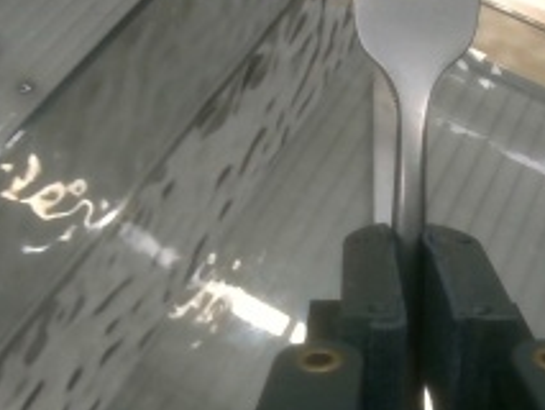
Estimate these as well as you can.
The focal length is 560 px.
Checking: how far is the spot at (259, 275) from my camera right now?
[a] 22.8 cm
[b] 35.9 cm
a
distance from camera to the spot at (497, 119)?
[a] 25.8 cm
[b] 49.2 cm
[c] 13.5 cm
a
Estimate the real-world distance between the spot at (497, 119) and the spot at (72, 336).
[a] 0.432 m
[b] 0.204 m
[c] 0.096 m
b
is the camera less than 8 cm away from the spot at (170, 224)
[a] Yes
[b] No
b
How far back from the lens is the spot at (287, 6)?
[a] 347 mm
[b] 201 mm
b
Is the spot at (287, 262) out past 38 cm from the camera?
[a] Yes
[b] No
b
